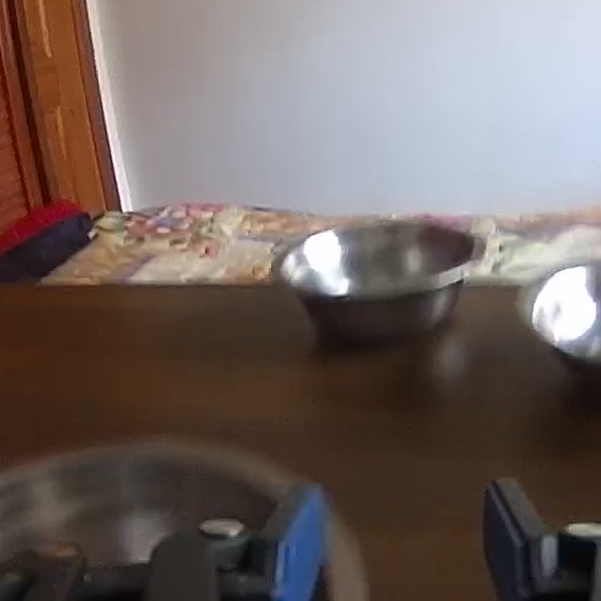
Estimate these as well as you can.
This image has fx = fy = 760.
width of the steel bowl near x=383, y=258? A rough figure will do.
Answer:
11 centimeters
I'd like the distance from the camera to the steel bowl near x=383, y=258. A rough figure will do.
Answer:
47 centimeters
